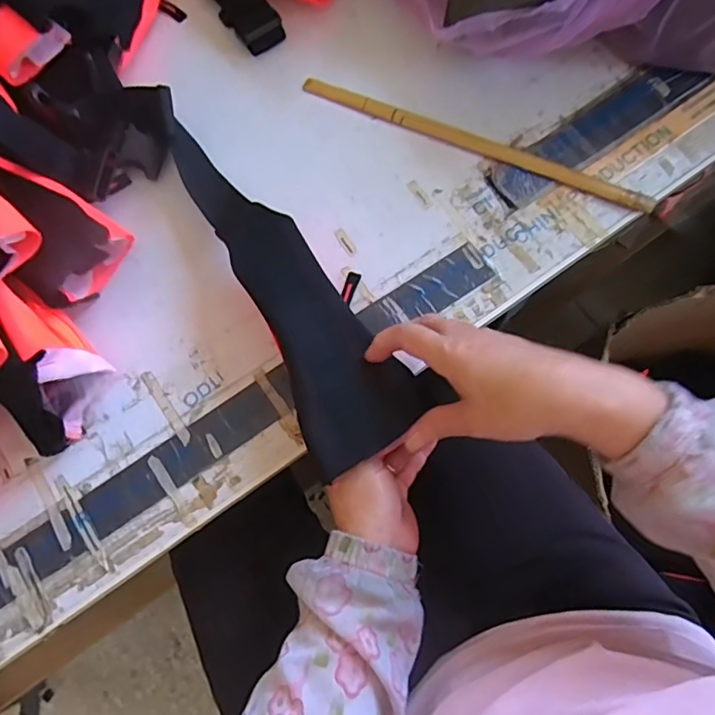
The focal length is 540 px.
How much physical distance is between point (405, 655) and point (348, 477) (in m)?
0.122

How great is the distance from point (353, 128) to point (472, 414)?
31.0 cm

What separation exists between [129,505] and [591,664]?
34.8 centimetres

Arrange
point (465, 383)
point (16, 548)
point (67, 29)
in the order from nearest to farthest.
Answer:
point (465, 383) < point (16, 548) < point (67, 29)

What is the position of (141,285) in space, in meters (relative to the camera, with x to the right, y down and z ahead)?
(-0.193, -0.064, 0.486)

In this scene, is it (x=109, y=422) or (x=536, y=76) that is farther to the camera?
(x=536, y=76)

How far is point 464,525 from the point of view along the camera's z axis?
487 mm

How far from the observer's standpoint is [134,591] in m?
1.092

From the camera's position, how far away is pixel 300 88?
20.49 inches

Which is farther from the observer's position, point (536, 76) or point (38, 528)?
point (536, 76)

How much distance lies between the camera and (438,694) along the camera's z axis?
37.3 cm

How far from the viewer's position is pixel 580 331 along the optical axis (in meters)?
1.210

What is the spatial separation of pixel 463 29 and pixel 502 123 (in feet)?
0.290

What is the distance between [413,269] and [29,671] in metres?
1.016

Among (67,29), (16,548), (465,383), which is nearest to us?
(465,383)

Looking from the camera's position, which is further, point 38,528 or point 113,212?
point 113,212

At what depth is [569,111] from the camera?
20.06 inches

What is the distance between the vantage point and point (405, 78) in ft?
1.706

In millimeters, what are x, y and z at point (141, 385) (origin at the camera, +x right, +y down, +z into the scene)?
(-185, 24, 464)

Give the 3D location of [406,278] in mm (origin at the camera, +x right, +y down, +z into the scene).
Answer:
(43, -69, 475)

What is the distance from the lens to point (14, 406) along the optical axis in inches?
16.30

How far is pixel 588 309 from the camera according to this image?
3.855 feet

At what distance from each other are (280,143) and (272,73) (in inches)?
3.14
